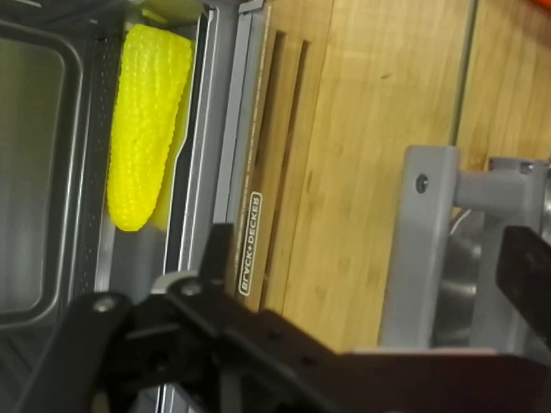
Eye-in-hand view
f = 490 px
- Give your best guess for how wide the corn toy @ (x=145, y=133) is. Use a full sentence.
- For the corn toy @ (x=145, y=133), the width is 1.8 inches.
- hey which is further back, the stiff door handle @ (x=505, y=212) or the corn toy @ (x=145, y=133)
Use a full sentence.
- Between the stiff door handle @ (x=505, y=212) and the corn toy @ (x=145, y=133), the more distant from the lens is the corn toy.
